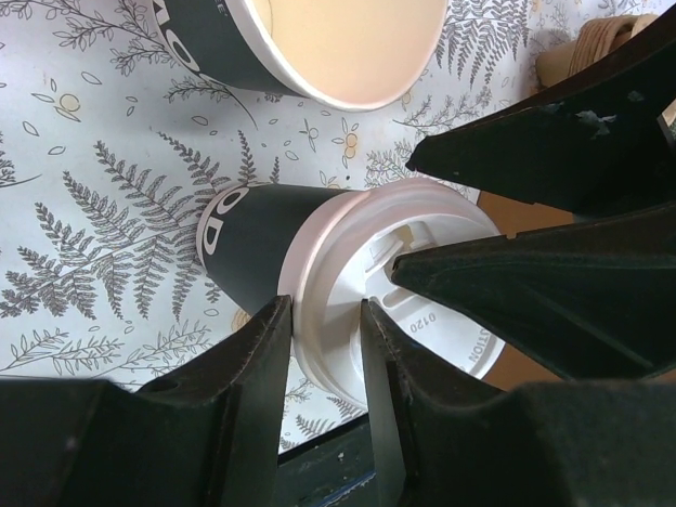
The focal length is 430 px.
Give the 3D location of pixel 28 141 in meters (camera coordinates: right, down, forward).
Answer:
(-0.130, -0.047, 0.175)

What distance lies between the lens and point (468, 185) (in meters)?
0.191

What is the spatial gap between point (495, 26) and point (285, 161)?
227 mm

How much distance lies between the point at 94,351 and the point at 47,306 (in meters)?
0.034

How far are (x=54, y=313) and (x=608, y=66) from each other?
0.832ft

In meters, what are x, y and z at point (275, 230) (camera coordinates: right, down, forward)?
(-0.026, -0.010, 0.175)

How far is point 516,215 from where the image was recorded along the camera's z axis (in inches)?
14.38

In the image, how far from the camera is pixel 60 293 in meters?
0.196

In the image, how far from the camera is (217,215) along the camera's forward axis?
21.8cm

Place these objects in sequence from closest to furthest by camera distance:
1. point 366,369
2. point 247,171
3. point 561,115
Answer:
point 366,369 < point 561,115 < point 247,171

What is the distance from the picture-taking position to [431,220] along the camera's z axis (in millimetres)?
143

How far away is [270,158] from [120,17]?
9.8 centimetres

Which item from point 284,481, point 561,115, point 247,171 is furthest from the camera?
point 284,481

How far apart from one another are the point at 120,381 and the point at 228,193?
0.386ft

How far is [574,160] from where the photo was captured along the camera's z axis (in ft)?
0.565

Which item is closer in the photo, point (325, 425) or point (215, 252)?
point (215, 252)

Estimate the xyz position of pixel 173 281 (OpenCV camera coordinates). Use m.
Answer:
(-0.090, 0.015, 0.231)

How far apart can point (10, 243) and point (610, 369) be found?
23.5 cm

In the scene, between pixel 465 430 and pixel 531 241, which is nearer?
pixel 465 430

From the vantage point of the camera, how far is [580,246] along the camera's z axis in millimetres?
114

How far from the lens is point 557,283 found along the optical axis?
12.3cm

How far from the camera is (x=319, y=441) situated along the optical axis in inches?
13.68

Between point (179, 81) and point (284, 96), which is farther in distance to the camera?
point (284, 96)
